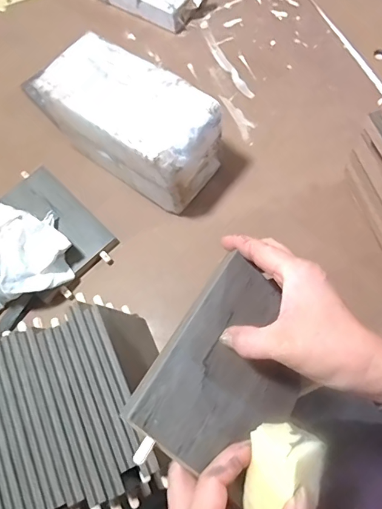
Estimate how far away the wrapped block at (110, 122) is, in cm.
51.4
